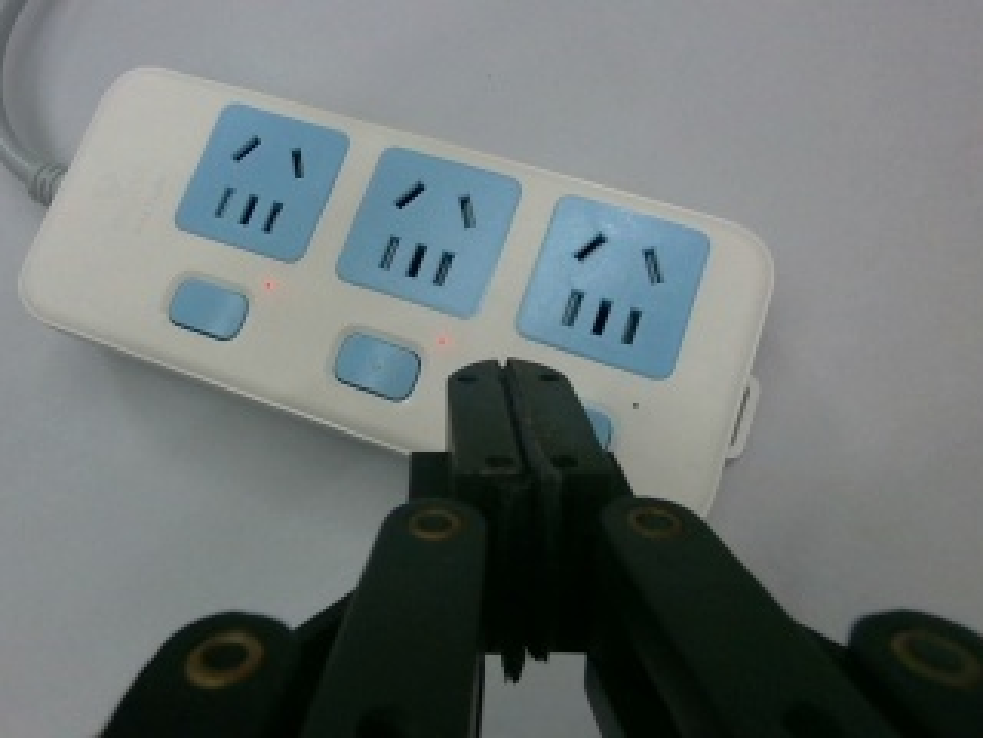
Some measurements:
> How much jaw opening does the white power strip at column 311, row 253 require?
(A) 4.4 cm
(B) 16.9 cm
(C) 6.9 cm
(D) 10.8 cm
C
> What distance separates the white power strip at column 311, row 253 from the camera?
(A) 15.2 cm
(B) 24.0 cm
A
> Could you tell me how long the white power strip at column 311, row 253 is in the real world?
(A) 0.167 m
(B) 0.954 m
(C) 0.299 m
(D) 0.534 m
A
